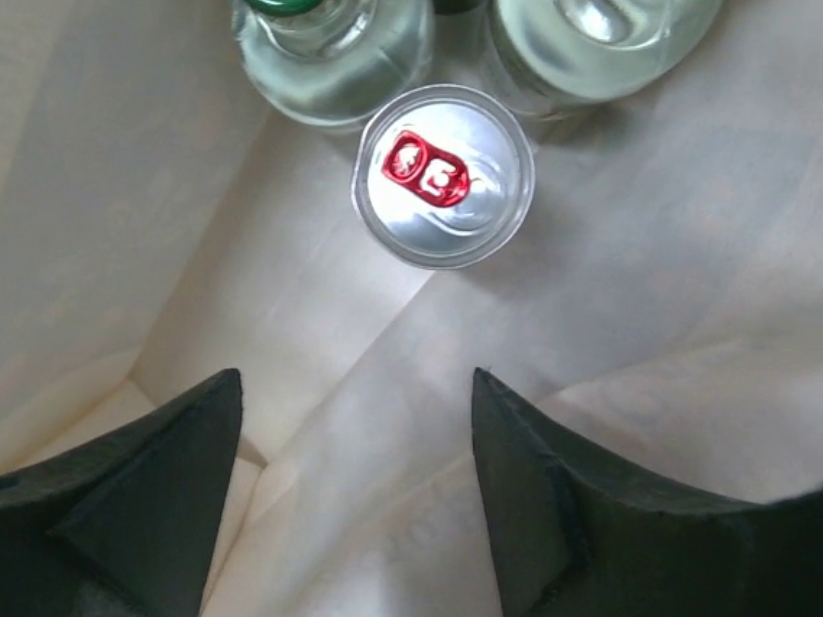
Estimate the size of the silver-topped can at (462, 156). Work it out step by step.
Physical size ≈ 5.0 cm
Edge pixels: (379, 240), (508, 111)
Size in the image = sqrt((508 - 379)^2 + (240 - 111)^2) = 182 px
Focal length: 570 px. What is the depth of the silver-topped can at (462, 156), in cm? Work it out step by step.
Depth = focal length * physical size / size in the image = 570 * 5.0 / 182 = 15.7 cm
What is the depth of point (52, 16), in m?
0.14
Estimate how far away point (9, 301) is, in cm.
18.8
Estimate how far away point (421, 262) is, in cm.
16.8
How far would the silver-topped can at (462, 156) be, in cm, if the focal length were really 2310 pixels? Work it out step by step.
Depth = focal length * physical size / size in the image = 2310 * 5.0 / 182 = 63.5 cm
